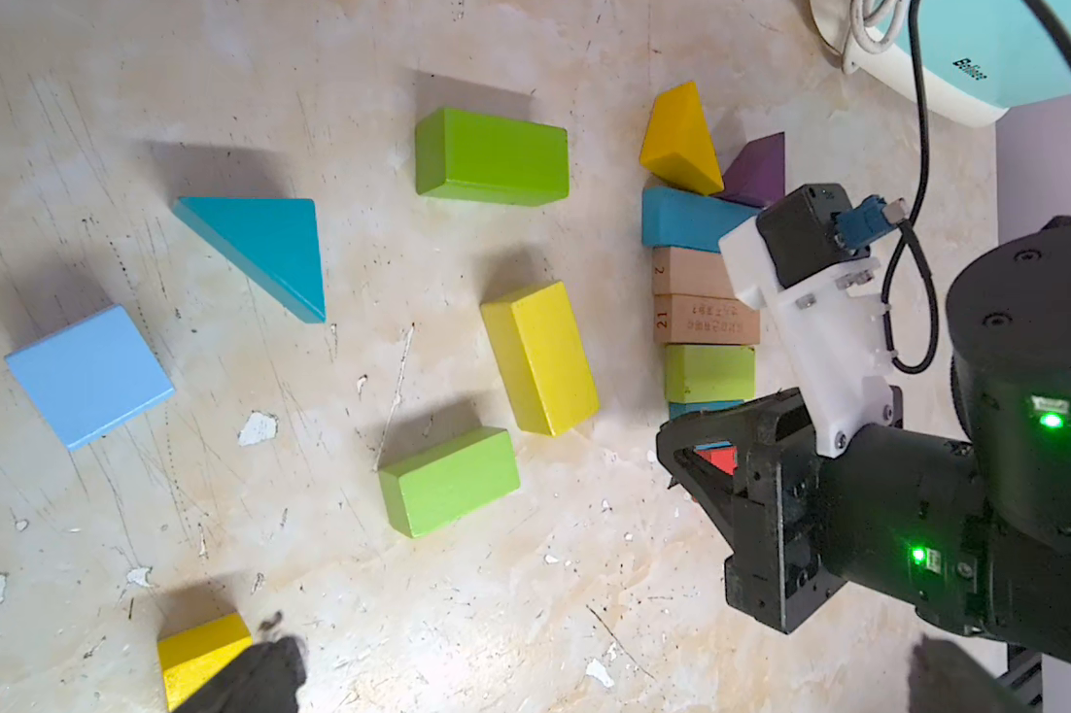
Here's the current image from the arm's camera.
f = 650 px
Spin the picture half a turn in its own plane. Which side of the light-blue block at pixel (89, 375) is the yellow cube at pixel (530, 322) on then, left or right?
left

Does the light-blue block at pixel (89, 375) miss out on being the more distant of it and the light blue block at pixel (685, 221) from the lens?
yes

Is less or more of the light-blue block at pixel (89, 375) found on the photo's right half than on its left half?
less

